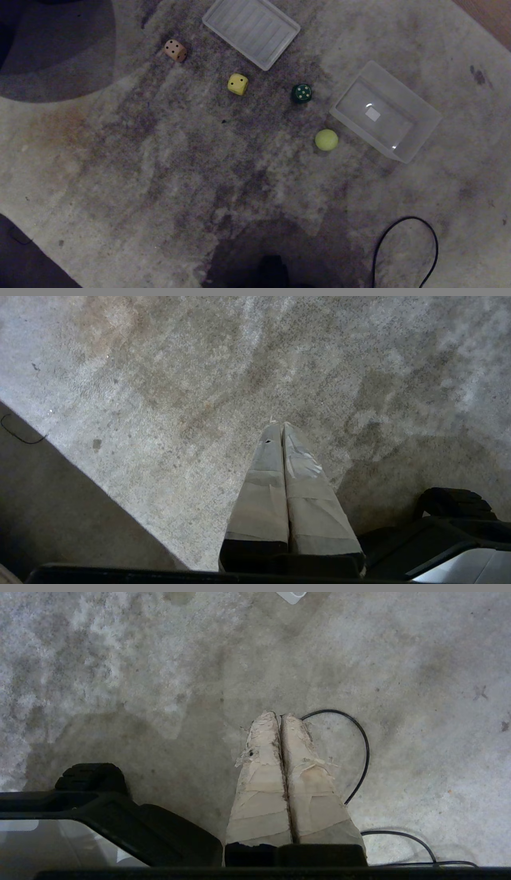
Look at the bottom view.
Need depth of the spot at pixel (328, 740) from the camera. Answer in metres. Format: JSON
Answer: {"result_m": 0.51}
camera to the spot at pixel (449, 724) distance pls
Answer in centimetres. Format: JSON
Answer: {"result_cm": 50}
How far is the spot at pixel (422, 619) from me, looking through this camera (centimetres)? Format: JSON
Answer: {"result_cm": 47}
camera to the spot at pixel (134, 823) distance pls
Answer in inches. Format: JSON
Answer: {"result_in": 13}
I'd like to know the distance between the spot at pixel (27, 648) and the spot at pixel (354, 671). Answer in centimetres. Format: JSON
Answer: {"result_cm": 63}
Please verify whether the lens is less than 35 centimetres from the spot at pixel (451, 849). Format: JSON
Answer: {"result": false}
